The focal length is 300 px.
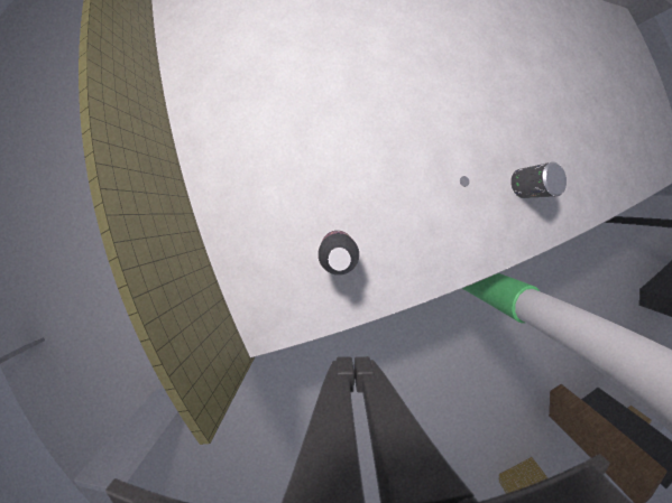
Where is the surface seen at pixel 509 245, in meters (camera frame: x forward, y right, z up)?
(0.571, 0.380, 0.013)

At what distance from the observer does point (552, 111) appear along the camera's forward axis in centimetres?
53.3

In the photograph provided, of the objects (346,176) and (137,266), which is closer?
(137,266)

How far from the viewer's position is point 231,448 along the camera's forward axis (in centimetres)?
167.3

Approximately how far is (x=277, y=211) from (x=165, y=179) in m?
0.225

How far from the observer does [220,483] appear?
1.726 m

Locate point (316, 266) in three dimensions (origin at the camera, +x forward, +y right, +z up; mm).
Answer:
(571, -37, -28)

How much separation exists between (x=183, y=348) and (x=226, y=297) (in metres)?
0.208

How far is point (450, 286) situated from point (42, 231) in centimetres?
266.0

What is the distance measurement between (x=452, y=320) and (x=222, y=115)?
1531 mm

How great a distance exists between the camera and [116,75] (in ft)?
1.113

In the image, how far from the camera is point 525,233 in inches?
22.37

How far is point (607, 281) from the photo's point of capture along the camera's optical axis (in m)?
1.567

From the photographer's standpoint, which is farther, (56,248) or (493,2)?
(56,248)

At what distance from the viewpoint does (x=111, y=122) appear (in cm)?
32.5

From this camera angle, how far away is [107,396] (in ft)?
5.344

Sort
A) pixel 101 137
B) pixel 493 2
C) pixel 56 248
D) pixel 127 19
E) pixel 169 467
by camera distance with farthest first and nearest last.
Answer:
1. pixel 169 467
2. pixel 56 248
3. pixel 493 2
4. pixel 127 19
5. pixel 101 137
